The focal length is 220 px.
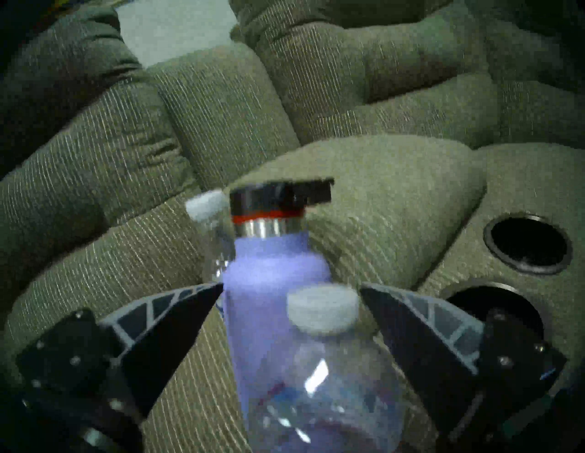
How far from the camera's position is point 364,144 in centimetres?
32.8

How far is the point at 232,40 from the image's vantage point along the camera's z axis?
0.64 meters

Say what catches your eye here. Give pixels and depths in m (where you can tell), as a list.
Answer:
- small clear bottle (325,395)
- flask (269,284): 0.113 m

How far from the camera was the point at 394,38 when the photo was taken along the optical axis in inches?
18.59

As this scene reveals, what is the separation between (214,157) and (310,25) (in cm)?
38.1

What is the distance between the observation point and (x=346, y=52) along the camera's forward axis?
0.46 metres

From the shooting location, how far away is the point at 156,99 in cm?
37.2

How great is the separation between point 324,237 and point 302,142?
0.46 metres

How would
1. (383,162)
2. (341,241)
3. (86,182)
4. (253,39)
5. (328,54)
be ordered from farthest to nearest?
(253,39) → (328,54) → (86,182) → (383,162) → (341,241)

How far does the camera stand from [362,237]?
0.585 ft

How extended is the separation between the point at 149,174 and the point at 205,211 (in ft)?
0.77

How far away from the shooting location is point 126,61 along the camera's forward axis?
12.68 inches

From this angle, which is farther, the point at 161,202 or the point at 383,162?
the point at 161,202

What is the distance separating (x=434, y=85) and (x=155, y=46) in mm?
865

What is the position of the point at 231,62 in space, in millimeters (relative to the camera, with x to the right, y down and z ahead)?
(-144, -396, 493)

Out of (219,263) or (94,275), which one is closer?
(219,263)

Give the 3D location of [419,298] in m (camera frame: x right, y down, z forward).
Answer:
(0.049, 0.028, 0.081)

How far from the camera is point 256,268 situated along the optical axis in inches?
4.65
